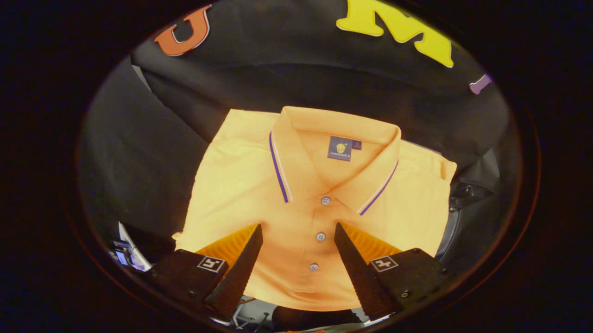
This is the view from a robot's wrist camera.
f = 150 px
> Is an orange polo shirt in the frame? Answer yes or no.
Yes.
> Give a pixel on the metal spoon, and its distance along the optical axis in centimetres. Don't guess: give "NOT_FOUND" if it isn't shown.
NOT_FOUND
